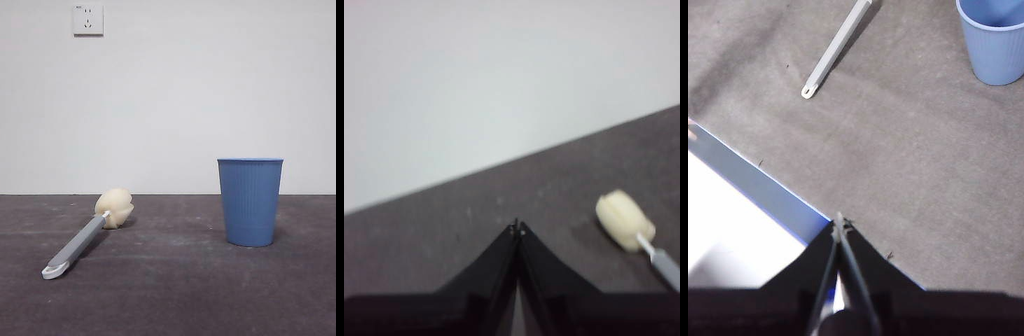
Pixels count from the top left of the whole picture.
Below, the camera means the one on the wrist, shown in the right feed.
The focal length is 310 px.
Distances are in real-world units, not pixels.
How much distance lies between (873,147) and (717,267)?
254mm

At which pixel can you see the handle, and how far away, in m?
[836,47], 0.446 m

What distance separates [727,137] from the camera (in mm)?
465

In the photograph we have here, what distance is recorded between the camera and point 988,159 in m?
0.340

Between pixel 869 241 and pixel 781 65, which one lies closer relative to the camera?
pixel 869 241

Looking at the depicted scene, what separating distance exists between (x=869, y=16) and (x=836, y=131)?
0.585ft

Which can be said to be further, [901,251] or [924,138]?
[924,138]

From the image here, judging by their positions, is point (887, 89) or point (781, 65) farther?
point (781, 65)

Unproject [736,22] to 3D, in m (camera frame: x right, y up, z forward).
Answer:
(-0.208, 0.254, 0.543)

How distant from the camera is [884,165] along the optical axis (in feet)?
1.229

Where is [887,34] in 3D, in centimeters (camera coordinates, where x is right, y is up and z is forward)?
(4.3, 18.1, 43.3)

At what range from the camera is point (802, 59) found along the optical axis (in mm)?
467

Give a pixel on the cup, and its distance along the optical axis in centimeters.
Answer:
[1004, 39], 27.8 centimeters

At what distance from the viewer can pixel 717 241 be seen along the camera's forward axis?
0.415m

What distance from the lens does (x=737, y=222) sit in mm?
416

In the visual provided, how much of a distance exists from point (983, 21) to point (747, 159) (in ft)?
1.104

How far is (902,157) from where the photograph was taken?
1.215 feet

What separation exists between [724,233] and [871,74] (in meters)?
0.289

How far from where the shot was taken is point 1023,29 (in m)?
0.265
